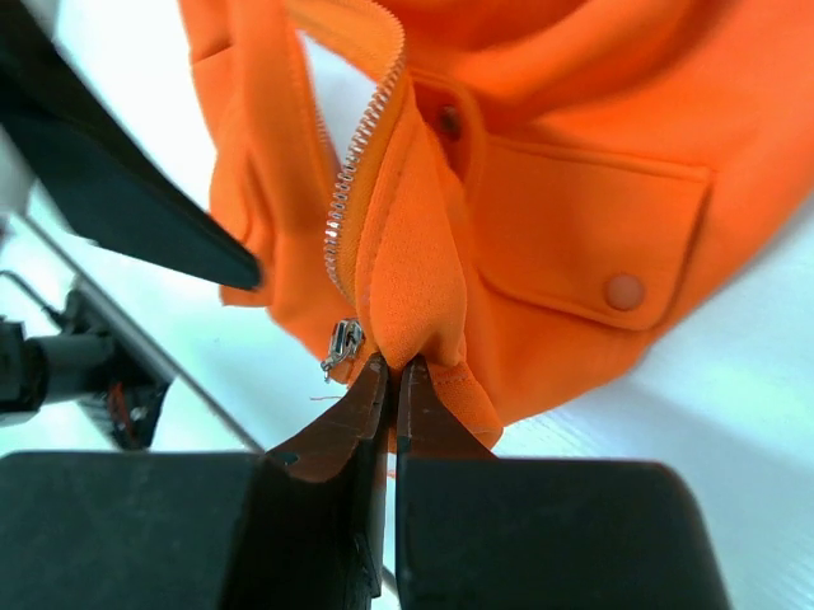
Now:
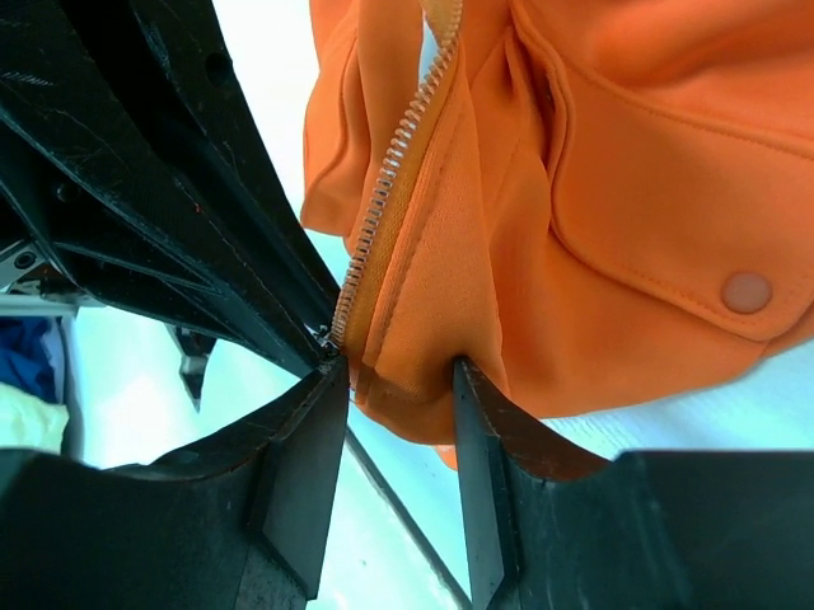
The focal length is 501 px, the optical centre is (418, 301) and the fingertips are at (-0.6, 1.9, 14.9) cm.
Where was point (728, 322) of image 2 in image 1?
[614, 319]
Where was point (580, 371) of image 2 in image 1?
[510, 383]
